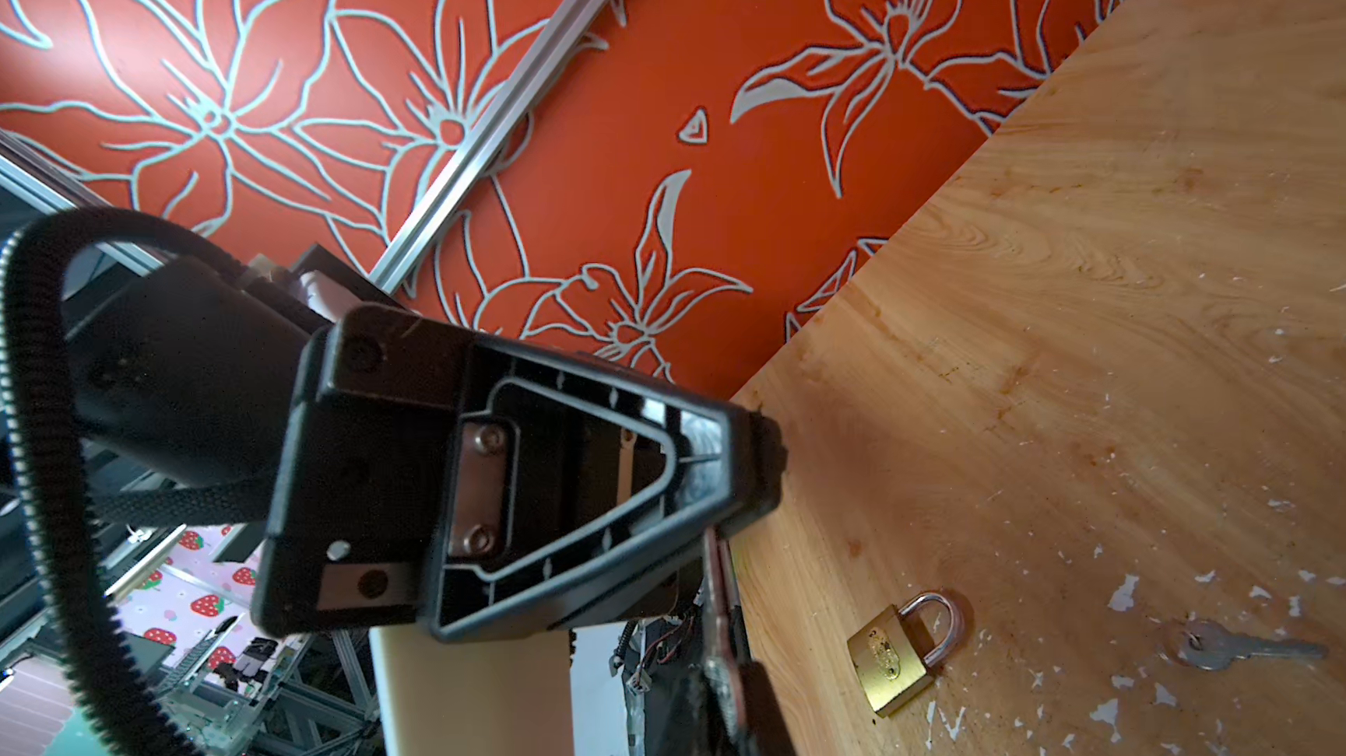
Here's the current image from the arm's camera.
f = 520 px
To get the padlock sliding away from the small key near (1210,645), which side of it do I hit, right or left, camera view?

right

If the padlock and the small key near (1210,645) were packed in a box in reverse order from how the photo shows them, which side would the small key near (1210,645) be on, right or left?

left

